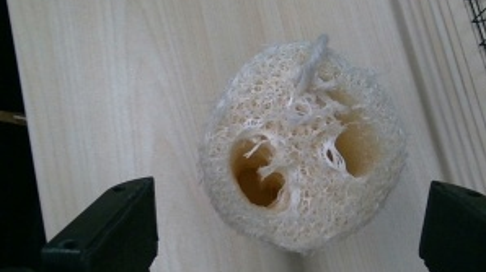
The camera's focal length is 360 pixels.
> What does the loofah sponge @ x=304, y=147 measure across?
Roughly 5.7 cm
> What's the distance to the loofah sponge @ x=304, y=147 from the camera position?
Roughly 10.5 cm
